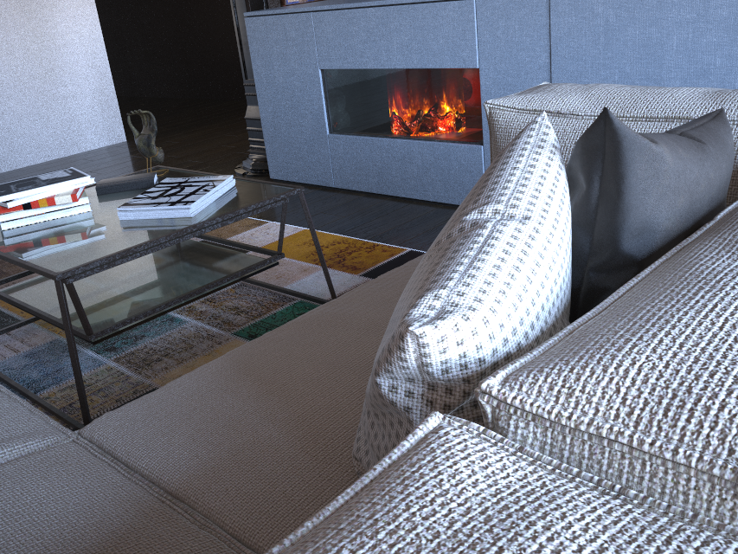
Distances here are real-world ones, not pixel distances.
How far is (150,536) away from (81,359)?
146cm

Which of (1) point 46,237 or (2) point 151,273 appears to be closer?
(1) point 46,237

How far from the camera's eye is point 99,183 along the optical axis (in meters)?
2.40

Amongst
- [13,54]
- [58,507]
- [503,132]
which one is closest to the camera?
[58,507]

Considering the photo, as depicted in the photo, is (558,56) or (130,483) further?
(558,56)

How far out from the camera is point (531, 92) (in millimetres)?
1804

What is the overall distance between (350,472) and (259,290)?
1.68 meters

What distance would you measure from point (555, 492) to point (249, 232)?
2.81 meters

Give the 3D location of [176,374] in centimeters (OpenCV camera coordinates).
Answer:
(-52, 26, 207)

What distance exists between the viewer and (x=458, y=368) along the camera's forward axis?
0.66 metres

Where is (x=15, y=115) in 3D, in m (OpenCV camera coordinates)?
(-2.35, -1.07, 5.07)

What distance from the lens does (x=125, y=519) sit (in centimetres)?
92

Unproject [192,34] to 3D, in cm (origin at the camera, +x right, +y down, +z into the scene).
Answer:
(-165, -227, 719)

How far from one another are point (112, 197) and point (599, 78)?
1.64m

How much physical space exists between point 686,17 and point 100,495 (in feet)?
7.13

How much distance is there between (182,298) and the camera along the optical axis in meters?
2.02

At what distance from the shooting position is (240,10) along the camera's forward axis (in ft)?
13.1

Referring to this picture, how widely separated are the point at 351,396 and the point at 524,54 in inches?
79.6

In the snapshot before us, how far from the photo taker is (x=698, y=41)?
2346 millimetres

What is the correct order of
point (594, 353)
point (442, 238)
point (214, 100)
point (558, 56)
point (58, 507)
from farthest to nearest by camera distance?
point (214, 100), point (558, 56), point (58, 507), point (442, 238), point (594, 353)

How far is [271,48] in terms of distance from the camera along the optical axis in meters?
3.67

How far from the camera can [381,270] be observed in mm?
2621

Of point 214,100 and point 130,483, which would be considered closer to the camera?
point 130,483
